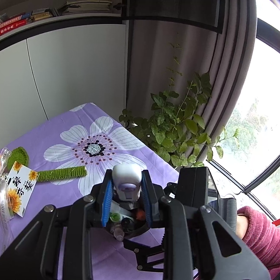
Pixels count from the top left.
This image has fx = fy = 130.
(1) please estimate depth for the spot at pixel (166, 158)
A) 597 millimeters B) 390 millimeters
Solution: A)
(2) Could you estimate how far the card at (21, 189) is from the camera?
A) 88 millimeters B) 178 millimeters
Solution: B)
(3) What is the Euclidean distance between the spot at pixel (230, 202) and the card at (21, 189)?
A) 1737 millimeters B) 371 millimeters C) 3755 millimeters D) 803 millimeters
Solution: B)
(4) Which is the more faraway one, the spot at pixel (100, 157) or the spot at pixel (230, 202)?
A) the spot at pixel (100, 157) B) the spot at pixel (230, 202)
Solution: A)
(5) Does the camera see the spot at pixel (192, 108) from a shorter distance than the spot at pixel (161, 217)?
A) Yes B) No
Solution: B)
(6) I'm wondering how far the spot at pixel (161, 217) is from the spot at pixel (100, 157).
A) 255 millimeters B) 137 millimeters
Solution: A)
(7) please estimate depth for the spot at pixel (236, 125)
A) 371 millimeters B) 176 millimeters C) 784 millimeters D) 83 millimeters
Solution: C)
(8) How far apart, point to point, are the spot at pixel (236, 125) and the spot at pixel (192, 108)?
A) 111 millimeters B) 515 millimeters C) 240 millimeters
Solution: B)
